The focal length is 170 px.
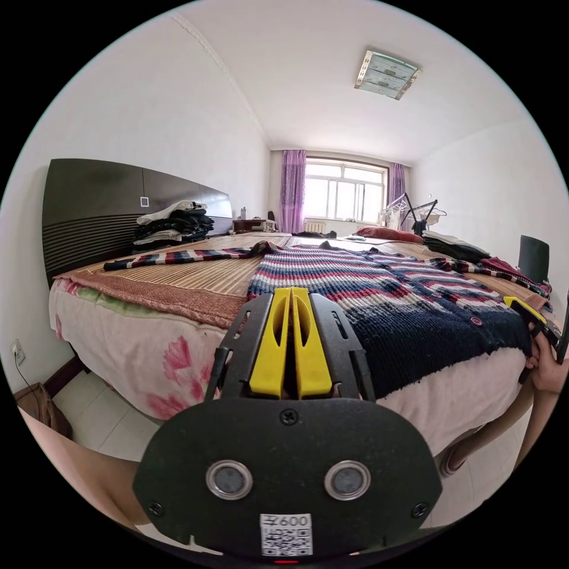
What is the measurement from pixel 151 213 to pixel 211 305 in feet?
4.530

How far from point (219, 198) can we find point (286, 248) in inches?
79.49

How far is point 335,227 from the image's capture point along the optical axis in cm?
451.0

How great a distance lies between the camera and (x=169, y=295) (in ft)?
0.717

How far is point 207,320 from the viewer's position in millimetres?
184

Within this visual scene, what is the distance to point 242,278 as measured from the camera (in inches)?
12.88

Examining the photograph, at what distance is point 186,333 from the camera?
0.171 metres

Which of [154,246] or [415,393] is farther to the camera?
[154,246]

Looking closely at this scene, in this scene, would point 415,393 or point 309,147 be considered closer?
point 415,393

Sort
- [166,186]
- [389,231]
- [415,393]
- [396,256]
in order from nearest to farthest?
[415,393], [396,256], [166,186], [389,231]

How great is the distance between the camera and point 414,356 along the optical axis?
12.6 cm

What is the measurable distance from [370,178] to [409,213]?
67.52 inches

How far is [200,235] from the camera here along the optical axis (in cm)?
98.1

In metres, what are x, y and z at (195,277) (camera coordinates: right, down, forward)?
(-0.183, -0.023, 0.305)

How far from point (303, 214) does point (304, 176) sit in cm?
112.0

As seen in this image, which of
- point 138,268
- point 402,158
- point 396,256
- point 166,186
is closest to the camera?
point 138,268

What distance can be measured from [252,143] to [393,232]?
134.20 inches

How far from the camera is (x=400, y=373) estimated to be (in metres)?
0.121

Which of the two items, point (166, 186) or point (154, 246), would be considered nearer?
point (154, 246)

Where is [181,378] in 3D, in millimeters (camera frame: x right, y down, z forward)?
(-120, 102, 152)

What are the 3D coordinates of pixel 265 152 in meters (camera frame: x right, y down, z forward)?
(-0.552, -3.638, 3.565)

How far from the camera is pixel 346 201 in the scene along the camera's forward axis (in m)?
4.304

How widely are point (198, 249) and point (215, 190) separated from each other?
1833mm
